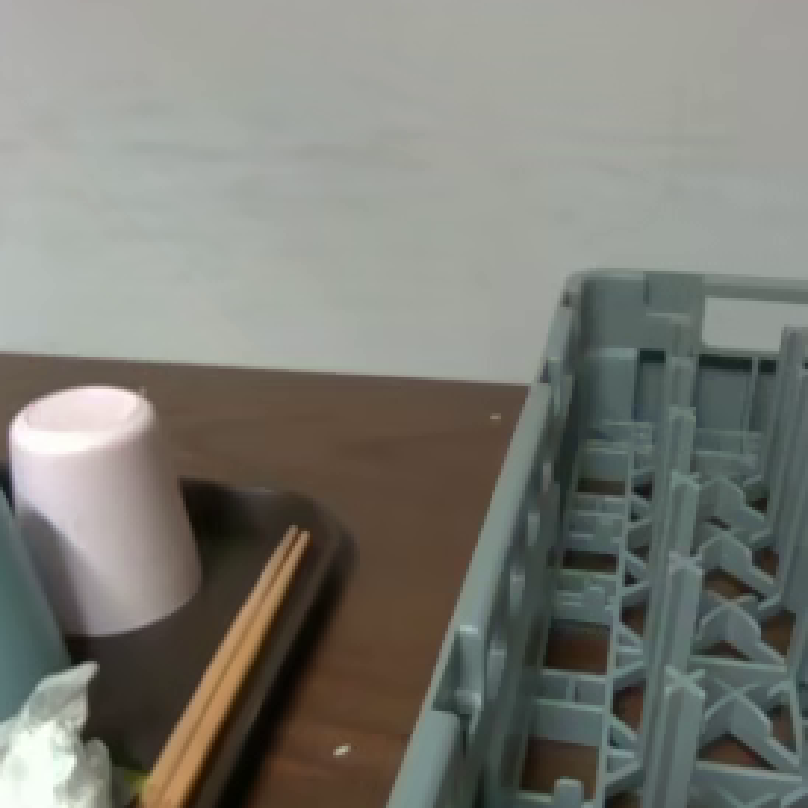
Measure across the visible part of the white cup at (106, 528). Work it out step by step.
True size ≈ 10.0 cm
Edges: (65, 390), (136, 627)
Size in pixels = √((136 − 65)² + (627 − 390)²) = 247 px
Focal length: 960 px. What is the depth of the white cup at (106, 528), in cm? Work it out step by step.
Distance from the camera = focal length × true size ÷ size in pixels = 960 × 10.0 ÷ 247 = 38.9 cm
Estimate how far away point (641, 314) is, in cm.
47.8
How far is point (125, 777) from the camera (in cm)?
31.8
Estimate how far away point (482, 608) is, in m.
0.221
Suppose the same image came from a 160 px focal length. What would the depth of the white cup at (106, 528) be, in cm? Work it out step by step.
Distance from the camera = focal length × true size ÷ size in pixels = 160 × 10.0 ÷ 247 = 6.5 cm
